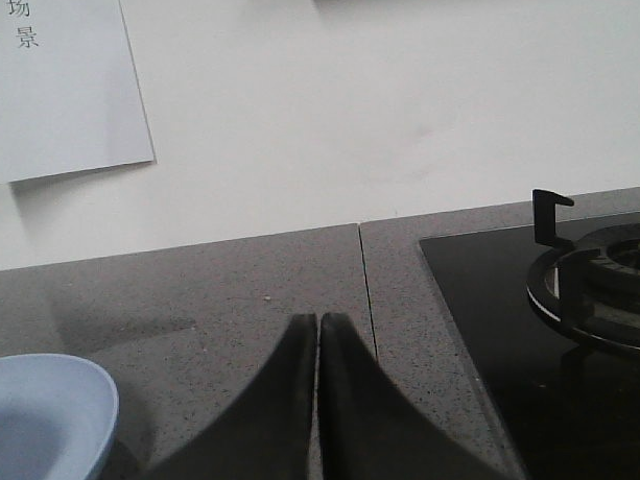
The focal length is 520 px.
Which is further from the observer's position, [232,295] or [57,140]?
[57,140]

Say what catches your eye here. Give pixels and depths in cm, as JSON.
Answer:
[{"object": "black gas hob", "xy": [550, 332], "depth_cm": 34.9}, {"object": "burner grate", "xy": [601, 281], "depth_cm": 34.8}]

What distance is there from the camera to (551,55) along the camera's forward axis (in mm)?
574

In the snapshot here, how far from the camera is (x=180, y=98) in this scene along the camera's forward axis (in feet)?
1.975

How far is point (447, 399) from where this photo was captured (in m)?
0.306

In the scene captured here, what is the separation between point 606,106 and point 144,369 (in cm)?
55.7

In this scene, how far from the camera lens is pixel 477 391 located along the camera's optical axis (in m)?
0.310

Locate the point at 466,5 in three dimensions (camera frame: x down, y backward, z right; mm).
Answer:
(-256, -558, 159)

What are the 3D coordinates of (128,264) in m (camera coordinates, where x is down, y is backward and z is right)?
(0.029, -0.625, -0.229)

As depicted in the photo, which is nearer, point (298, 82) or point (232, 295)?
point (232, 295)

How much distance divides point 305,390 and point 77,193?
64.0 cm

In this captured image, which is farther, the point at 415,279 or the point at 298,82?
the point at 298,82

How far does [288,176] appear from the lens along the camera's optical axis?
628 mm

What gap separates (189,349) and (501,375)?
0.754ft

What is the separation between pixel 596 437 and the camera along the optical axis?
0.257 meters

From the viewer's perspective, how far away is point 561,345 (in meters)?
0.331

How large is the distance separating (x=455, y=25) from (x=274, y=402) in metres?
0.573

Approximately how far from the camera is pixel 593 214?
0.555 meters
